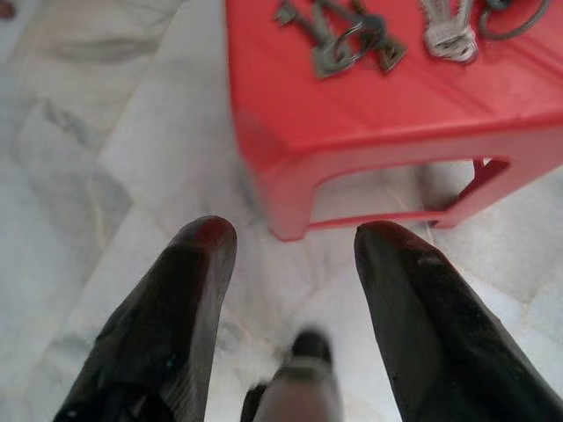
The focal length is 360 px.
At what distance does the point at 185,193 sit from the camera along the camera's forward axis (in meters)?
0.69

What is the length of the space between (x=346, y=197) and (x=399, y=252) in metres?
0.57

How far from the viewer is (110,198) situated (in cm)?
71.5

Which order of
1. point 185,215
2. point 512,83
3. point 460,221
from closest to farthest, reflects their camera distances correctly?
point 512,83, point 460,221, point 185,215

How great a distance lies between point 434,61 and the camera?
207 millimetres

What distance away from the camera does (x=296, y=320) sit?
63.1cm

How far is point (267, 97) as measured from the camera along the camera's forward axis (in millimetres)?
218

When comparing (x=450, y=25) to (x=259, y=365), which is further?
(x=259, y=365)

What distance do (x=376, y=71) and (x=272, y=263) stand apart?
0.48m

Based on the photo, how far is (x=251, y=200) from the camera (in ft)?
2.21

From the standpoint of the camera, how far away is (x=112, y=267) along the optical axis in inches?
27.30

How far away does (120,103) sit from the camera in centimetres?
76.6

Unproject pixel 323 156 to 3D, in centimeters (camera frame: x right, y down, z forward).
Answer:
(2.8, -3.3, 23.0)

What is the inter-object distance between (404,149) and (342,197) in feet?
1.39

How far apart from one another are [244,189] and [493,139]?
0.50 meters

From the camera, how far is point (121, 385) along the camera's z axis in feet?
0.20

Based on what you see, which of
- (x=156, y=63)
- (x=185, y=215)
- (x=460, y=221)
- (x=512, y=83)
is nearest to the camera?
(x=512, y=83)

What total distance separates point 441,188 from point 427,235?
89mm

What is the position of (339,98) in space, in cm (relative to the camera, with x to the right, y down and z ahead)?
(3.6, -6.6, 21.2)

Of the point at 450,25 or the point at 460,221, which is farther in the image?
the point at 460,221

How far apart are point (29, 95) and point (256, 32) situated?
0.83 m

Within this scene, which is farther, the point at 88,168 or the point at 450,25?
the point at 88,168

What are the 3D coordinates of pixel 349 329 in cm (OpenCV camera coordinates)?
(12.3, 21.5, 61.7)
